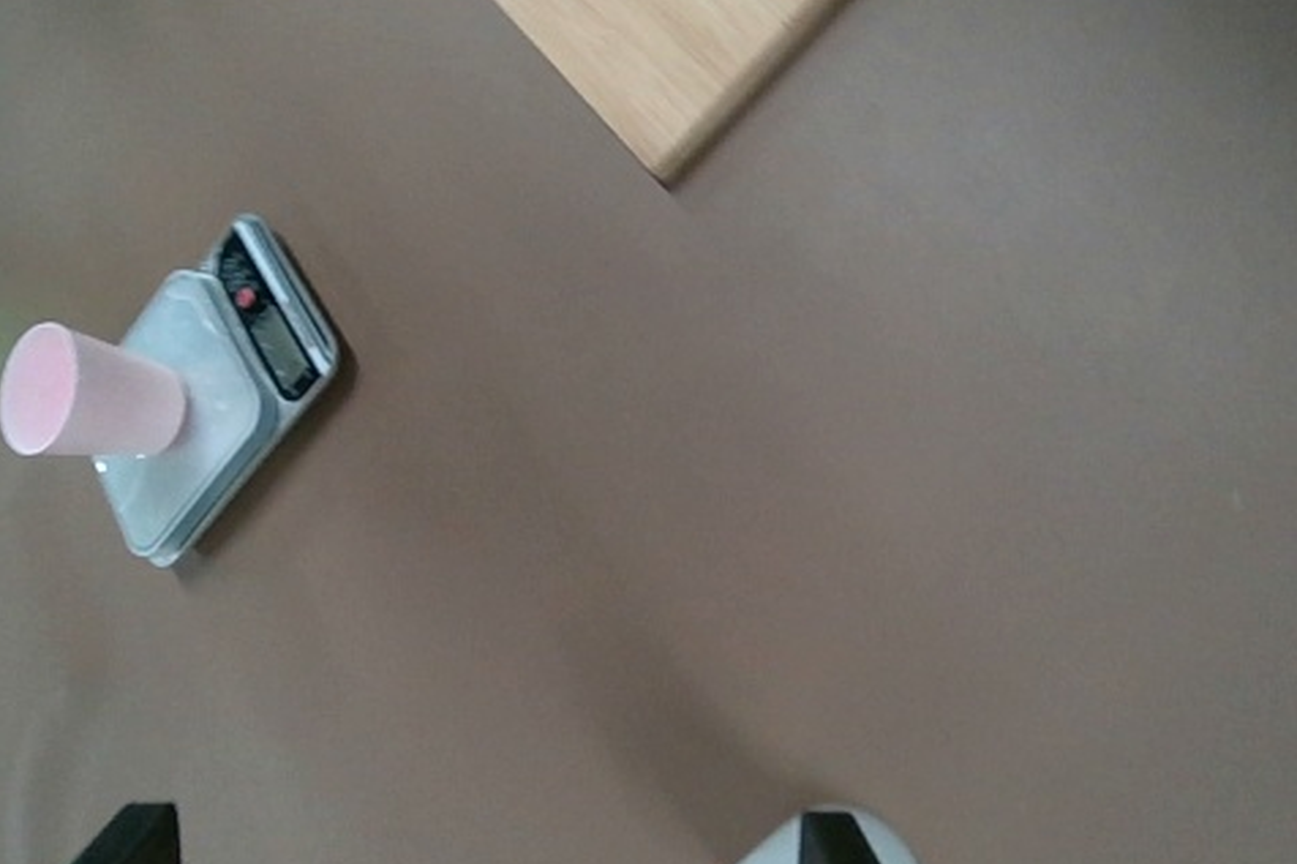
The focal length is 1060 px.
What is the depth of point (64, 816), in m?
0.74
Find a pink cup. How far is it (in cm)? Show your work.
Pixel: (91, 396)
Endpoints: (91, 456), (96, 339)
Apparent size = sqrt((96 - 91)**2 + (456 - 339)**2) = 117 px
Real size ~ 6.8 cm
Depth = focal length * real size / apparent size = 1060 * 6.8 / 117 = 61.6 cm
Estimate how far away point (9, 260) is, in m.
0.88
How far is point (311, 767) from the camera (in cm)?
61.4
